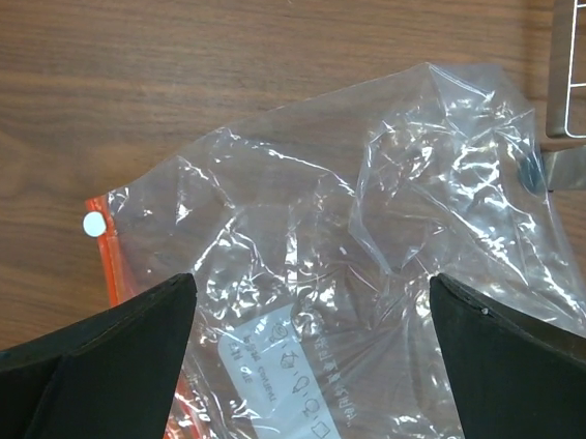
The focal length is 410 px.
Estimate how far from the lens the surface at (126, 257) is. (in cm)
27.2cm

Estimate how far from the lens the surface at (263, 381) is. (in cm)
26.2cm

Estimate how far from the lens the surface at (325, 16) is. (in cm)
23.9cm

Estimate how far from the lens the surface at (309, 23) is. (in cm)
24.1cm

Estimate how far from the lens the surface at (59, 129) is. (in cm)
27.5cm

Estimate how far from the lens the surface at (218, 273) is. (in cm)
26.2cm

